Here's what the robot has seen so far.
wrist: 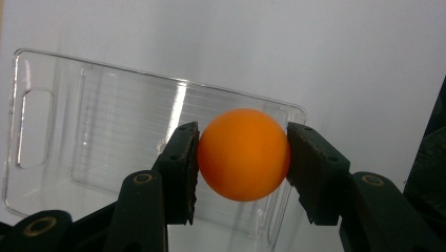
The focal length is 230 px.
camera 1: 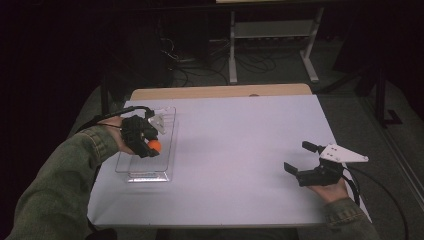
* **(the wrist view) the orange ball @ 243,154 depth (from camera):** 7.5 cm
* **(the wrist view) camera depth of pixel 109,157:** 28.4 cm
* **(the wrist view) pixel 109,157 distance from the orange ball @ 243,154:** 25.8 cm
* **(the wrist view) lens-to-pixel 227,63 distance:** 24.7 cm
